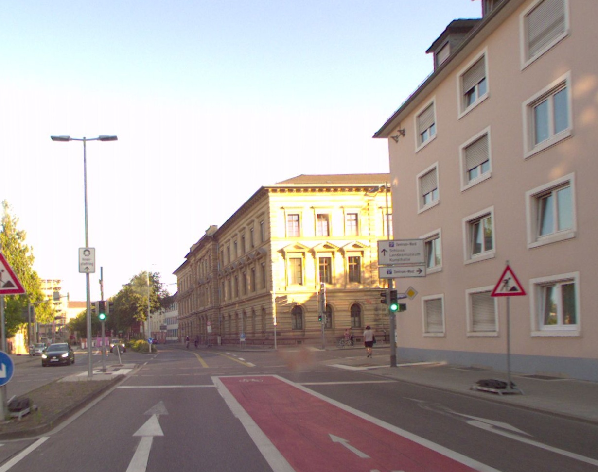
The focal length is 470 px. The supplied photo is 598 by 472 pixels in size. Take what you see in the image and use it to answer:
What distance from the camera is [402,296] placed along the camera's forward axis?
79.7 ft

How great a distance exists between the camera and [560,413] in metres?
9.44

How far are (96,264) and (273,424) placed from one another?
1320 cm

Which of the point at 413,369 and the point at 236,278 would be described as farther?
the point at 236,278

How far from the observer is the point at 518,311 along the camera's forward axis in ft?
55.0

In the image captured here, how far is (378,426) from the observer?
7869 millimetres

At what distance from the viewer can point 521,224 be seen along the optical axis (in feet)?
55.7

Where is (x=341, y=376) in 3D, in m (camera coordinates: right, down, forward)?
(1.39, 4.81, 16.67)

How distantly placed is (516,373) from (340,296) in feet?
114

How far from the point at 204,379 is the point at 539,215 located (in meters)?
11.4

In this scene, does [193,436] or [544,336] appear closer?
[193,436]

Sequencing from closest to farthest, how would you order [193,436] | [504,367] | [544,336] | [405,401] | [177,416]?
[193,436] → [177,416] → [405,401] → [544,336] → [504,367]

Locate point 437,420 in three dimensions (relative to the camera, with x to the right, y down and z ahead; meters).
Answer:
(2.34, 3.19, 8.57)

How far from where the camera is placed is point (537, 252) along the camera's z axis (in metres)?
16.2

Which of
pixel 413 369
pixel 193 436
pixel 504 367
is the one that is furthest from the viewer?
pixel 413 369

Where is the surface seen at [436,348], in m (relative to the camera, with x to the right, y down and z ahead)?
(5.49, 4.71, 21.13)

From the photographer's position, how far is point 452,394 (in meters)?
12.1

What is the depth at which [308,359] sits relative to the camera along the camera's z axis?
27882 mm

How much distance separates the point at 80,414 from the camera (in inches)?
313

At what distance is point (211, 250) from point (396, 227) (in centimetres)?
4882

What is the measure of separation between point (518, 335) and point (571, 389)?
4241 millimetres

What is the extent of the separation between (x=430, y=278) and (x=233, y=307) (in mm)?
43096

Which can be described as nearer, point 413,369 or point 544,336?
point 544,336
